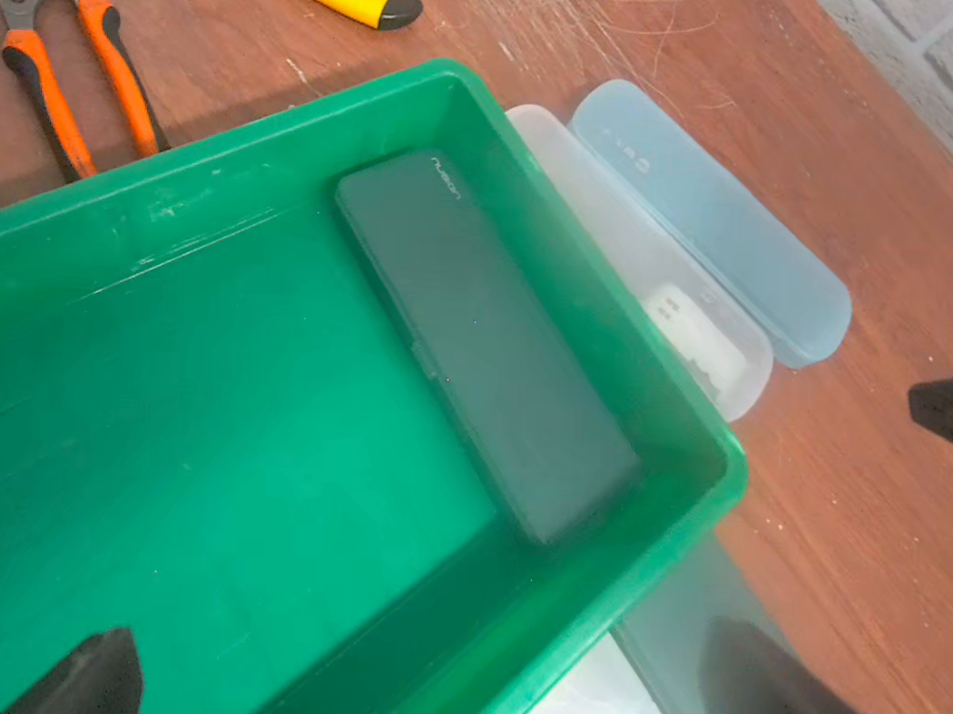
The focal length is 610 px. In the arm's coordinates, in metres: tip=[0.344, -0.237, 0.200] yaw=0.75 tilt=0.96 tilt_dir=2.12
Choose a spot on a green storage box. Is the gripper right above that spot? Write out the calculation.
Green storage box: pixel (97, 413)
Where the gripper would land: (312, 636)
Error right in the picture ≈ -0.098 m
Error up in the picture ≈ 0.081 m
Picture right, in the arm's axes = (cos(yaw), sin(yaw)) = (cos(0.75), sin(0.75)) = (0.732, 0.682)
Picture up, in the arm's axes = (-sin(yaw), cos(yaw)) = (-0.682, 0.732)
Move = error right × picture right + error up × picture up = -0.098 × (0.732, 0.682) + 0.081 × (-0.682, 0.732) = (-0.127, -0.008) m
Target = tip + move = (0.344, -0.237) + (-0.127, -0.008) = (0.217, -0.245) m
Length of the move = √((-0.127)² + (-0.008)²) = 0.127 m
Lined up (within 0.02 m)? 0.127 ≥ 0.02, so no
